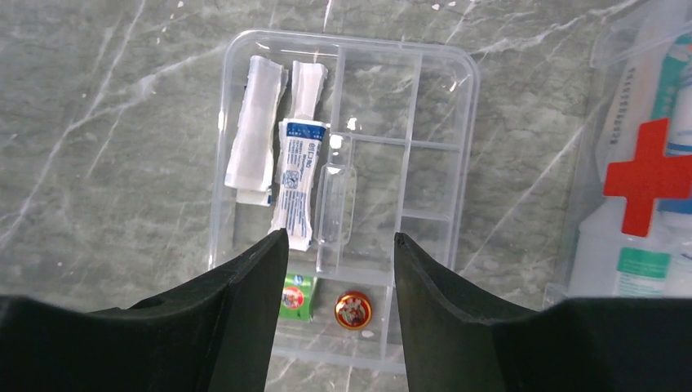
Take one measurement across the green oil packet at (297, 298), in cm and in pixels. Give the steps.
Physical size ≈ 3.0 cm
Endpoints: (294, 319), (301, 275)
Size in the image = sqrt((301 - 294)^2 + (319 - 275)^2) = 45 px
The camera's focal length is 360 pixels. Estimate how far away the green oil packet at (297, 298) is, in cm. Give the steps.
Distance from the camera = focal length * physical size / size in the image = 360 * 3.0 / 45 = 24.0 cm
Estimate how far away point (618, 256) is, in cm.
19.5
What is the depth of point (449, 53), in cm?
23.1
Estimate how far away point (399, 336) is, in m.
0.250
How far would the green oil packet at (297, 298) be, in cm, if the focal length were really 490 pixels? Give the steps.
Distance from the camera = focal length * physical size / size in the image = 490 * 3.0 / 45 = 32.7 cm
